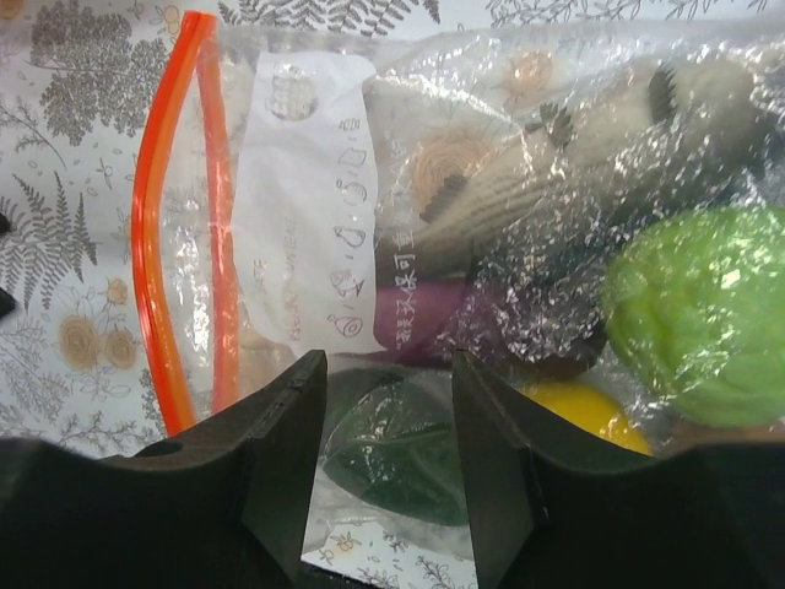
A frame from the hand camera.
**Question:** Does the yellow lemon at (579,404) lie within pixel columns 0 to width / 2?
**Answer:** no

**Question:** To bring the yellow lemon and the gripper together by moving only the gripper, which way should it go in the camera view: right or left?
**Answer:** right

